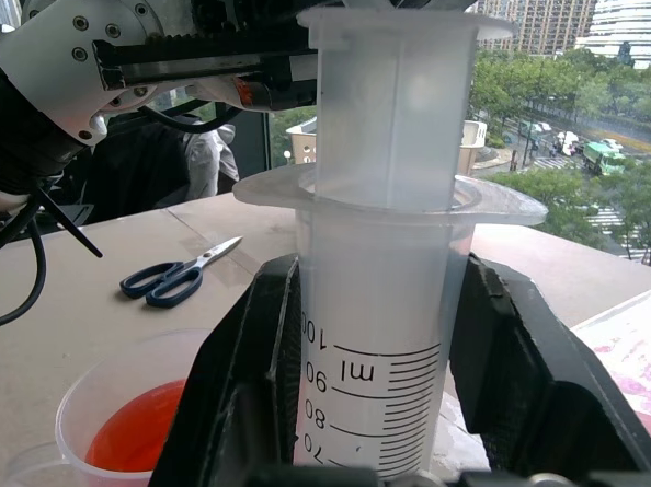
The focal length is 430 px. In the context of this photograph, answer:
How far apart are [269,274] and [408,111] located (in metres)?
0.039

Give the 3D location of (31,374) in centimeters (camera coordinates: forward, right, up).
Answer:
(33.9, -23.3, -10.4)

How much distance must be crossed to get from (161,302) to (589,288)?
1.415 feet

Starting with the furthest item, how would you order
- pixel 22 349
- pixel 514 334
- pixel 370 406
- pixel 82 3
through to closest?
pixel 22 349, pixel 82 3, pixel 370 406, pixel 514 334

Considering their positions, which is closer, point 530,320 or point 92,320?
point 530,320

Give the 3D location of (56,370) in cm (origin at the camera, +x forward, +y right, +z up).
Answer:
(34.3, -21.5, -10.2)

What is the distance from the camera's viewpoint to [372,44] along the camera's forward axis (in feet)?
0.226

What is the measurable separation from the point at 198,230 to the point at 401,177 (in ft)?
1.825

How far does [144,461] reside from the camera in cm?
21.8

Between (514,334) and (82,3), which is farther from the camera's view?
(82,3)

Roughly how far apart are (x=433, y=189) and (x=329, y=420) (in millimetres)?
52

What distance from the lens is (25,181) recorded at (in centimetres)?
19.7

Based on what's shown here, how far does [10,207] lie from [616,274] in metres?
0.542

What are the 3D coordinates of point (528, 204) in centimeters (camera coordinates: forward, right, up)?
(8.5, 4.0, 0.8)

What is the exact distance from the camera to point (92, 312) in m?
0.418

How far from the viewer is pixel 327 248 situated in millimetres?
79

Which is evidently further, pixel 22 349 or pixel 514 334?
pixel 22 349

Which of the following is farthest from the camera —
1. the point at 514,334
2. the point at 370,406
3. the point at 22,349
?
the point at 22,349

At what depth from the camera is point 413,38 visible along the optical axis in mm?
68

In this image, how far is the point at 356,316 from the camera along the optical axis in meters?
0.079

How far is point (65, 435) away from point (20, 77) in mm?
151

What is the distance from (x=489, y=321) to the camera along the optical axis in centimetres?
7.1

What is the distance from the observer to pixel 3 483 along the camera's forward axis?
9.85 inches
